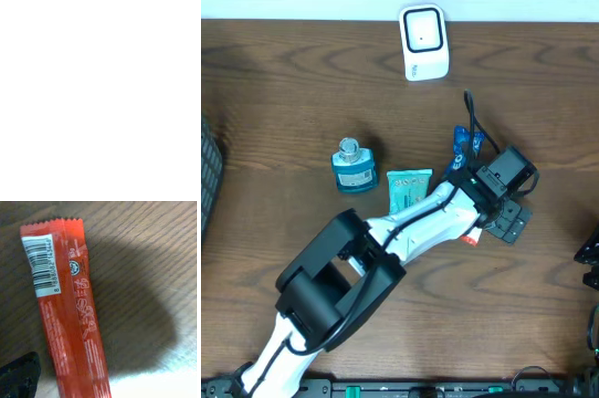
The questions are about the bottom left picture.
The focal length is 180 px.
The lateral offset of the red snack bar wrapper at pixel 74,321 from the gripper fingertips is 2.3 cm left.
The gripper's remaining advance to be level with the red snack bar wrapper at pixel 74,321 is 0.9 cm.
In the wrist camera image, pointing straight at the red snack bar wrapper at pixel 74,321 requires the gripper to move up.
